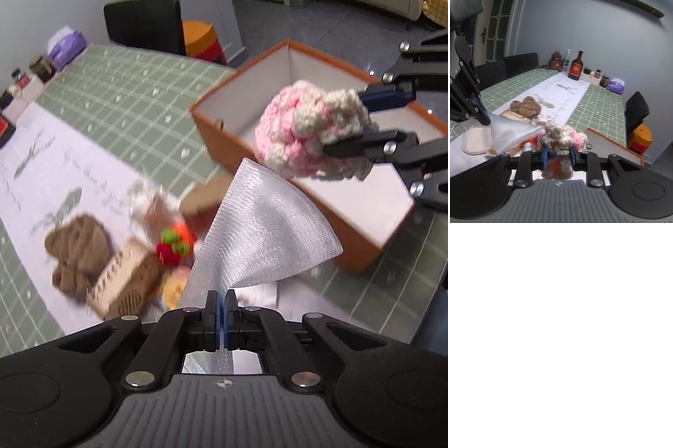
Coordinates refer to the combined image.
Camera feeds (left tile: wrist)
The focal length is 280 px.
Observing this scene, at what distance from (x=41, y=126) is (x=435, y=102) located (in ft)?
6.458

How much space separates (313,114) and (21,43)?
3.585 feet

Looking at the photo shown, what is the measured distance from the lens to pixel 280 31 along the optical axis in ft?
5.743

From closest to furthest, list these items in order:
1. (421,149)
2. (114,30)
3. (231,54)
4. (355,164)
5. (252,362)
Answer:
(421,149), (355,164), (252,362), (114,30), (231,54)

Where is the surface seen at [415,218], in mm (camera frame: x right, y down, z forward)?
(269, -9, 330)

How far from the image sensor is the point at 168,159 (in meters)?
0.473

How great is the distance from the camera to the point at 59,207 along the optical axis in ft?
1.630

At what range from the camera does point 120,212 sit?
1.479 ft

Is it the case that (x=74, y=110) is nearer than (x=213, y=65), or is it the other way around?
(x=213, y=65)

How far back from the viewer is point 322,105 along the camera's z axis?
0.449 ft

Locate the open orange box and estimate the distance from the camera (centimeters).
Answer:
[348,200], 36.8 centimeters

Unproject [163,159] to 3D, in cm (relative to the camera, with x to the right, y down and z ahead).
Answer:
(-10.5, -11.3, 47.5)

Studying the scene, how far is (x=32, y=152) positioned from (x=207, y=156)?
0.514 metres

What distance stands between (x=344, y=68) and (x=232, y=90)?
6.69 inches

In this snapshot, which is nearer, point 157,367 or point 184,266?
point 157,367

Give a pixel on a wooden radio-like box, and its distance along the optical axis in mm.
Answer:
(125, 284), 318 mm

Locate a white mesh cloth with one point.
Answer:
(261,234)

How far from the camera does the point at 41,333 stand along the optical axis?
395 millimetres

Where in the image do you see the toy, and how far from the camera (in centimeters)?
[310,136], 15.2 centimeters

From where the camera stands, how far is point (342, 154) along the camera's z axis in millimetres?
149

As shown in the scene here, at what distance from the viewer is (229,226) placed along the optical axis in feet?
0.543
